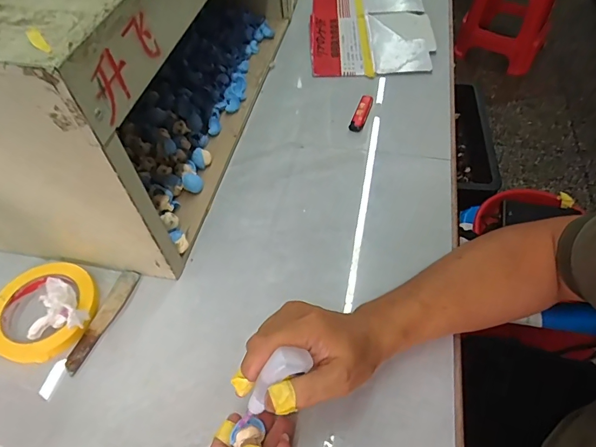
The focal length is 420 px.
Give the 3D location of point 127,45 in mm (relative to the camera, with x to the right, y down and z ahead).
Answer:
(-136, -143, 340)

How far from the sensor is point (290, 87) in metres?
0.699

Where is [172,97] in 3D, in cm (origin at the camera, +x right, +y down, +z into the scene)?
(-18.3, -18.6, 62.4)

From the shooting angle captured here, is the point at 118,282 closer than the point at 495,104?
Yes

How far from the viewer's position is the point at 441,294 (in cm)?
40.6

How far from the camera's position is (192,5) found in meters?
0.430

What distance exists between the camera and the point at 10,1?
32.5cm

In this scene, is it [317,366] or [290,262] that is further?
[290,262]

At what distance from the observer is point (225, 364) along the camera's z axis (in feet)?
1.442

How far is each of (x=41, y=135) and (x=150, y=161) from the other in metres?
0.236

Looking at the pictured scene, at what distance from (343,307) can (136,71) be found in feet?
1.025

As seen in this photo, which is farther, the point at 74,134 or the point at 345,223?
the point at 345,223

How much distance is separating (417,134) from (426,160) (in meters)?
0.046

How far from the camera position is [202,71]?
2.220 ft

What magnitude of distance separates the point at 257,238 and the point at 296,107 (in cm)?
25.1

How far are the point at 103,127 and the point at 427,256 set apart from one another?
378mm

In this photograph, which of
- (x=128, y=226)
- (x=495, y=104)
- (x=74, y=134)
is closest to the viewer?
(x=74, y=134)

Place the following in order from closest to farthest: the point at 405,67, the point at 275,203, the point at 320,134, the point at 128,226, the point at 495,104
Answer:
the point at 128,226 < the point at 275,203 < the point at 320,134 < the point at 405,67 < the point at 495,104

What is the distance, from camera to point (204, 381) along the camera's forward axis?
0.428 meters

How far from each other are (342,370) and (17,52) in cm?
32.5

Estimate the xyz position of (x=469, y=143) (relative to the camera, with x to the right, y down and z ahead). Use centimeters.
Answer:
(46.1, -21.5, 109.8)

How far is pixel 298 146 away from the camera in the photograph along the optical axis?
613 millimetres

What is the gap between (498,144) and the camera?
1.531m
